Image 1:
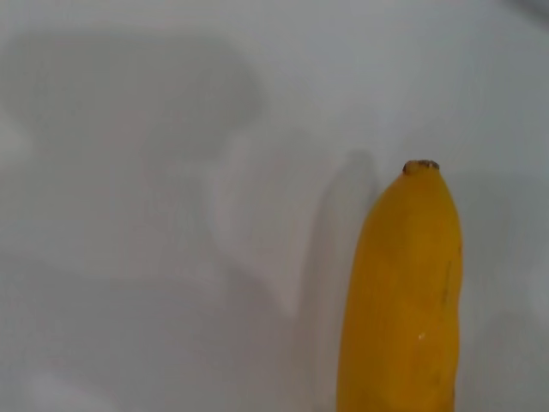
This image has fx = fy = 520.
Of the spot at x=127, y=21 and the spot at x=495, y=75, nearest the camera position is the spot at x=127, y=21.
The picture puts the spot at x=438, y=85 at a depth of 240 millimetres.
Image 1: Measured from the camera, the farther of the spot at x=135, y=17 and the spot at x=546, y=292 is the spot at x=546, y=292.
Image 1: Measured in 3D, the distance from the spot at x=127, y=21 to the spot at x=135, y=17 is 3 millimetres.
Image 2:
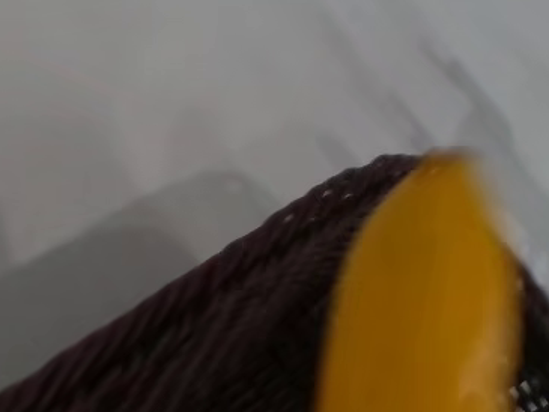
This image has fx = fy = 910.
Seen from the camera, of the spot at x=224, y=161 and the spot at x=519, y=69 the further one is the spot at x=519, y=69.
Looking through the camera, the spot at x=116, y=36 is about 495 millimetres away.
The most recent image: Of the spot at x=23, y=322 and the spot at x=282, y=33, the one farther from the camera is the spot at x=282, y=33.
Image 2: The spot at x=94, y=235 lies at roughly 439 millimetres from the camera.
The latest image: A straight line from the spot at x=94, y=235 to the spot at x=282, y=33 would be 206 millimetres long.
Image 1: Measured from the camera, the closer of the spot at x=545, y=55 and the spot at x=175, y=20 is the spot at x=175, y=20.
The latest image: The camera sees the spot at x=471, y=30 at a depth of 710 millimetres.
